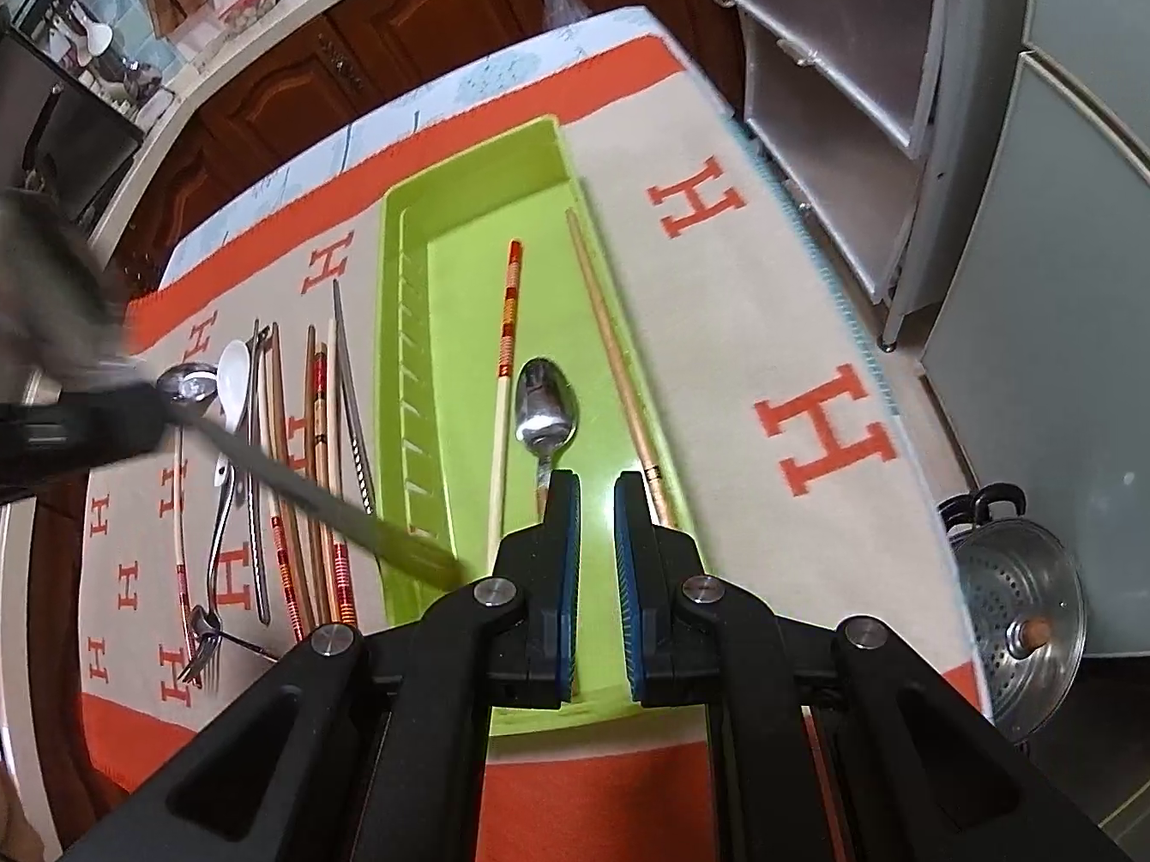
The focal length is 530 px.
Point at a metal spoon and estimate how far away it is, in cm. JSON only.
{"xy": [547, 409], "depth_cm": 22.6}
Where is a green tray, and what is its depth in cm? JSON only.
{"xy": [451, 223], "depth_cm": 32.7}
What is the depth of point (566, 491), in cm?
11.0
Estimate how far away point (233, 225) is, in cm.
49.3
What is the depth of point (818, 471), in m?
0.19
